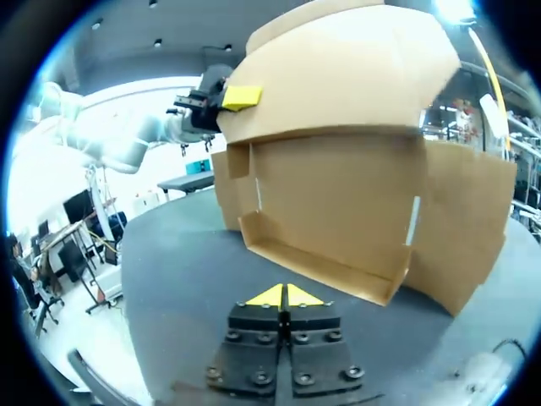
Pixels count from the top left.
How far from the camera would you say the spot at (145,277) is?
18.2 cm.
Which is nearer to the camera, would you say: the spot at (235,166) or the spot at (401,254)?
The spot at (401,254).
For the spot at (420,134) and the spot at (298,79), whose distance to the camera is larger?
The spot at (298,79).
depth of the spot at (384,332)
9.8 cm.
How far away does the spot at (154,223) sit from the point where this was shot?
38.4 cm.
Next, the distance between the spot at (420,134) and the spot at (298,79).
10.3 cm.
